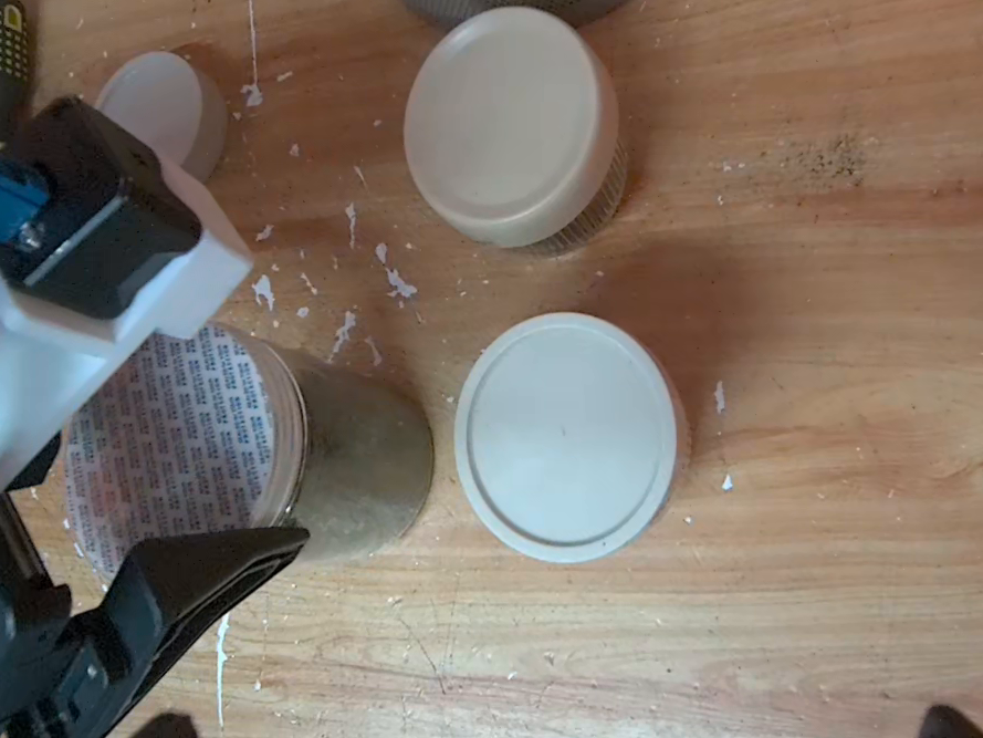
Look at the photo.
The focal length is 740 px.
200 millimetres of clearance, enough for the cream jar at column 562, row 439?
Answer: yes
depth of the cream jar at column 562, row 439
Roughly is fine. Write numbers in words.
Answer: two hundred fifty-five millimetres
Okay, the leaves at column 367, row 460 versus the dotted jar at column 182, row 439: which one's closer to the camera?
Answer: the dotted jar
